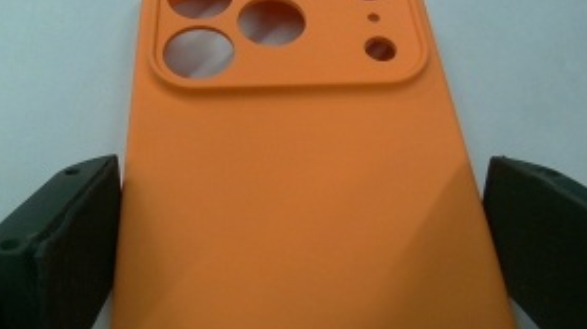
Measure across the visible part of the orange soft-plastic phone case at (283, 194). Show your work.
Physical size ≈ 6.7 cm
Endpoints: (125, 194), (478, 194)
Size in the image = 478 - 125 = 353 px
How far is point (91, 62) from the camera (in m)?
0.125
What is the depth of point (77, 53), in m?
0.127
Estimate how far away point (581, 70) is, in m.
0.122
